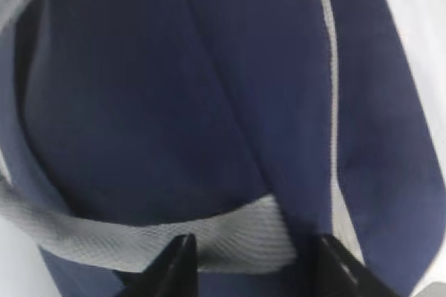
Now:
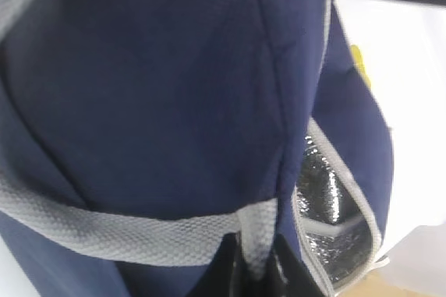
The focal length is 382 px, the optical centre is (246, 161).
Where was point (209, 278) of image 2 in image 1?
on the gripper
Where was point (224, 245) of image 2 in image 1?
on the gripper
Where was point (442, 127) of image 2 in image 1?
out of view
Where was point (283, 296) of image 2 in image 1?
on the gripper
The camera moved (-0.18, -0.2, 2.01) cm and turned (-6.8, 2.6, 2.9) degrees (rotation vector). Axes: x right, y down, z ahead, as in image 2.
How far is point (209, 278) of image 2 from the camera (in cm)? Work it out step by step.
Match in image 1: it moves with the camera, so can't triangulate
Depth ≈ 8.8 cm
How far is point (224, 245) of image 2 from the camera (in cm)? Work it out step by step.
Match in image 1: it moves with the camera, so can't triangulate
Depth ≈ 10.6 cm
